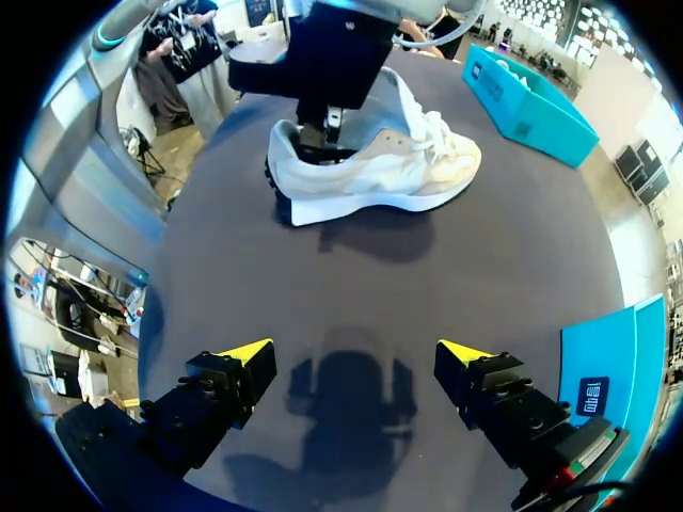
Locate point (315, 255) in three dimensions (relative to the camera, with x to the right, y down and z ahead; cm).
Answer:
(-4.8, -0.8, 26.1)

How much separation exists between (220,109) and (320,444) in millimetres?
1909

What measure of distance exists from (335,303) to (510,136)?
1.655ft

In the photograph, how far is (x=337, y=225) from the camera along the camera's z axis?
27.5 cm

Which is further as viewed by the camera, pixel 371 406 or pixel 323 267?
pixel 323 267

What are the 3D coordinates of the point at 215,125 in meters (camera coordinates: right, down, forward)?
(-1.002, -0.971, 1.135)

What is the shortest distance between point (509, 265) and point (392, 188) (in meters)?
0.192

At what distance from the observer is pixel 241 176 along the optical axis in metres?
0.310

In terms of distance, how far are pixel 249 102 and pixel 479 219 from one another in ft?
1.868

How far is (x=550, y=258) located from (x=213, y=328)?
0.493m

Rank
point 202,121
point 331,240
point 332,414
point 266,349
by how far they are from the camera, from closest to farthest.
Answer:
point 266,349 → point 332,414 → point 331,240 → point 202,121

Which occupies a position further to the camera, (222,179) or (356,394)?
(222,179)

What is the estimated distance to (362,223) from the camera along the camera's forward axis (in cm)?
27.6

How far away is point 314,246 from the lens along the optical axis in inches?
10.41

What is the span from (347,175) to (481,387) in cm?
21.0

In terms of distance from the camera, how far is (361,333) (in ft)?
0.751

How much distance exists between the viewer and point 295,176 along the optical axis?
0.701ft

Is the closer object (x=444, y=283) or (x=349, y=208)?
(x=444, y=283)

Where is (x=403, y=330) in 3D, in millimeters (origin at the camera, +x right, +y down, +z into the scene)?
(51, 73, 230)

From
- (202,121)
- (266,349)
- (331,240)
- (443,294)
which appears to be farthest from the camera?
(202,121)

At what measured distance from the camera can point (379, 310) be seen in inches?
9.36

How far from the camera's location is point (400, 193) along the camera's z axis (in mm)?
249

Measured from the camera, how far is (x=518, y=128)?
0.329 meters
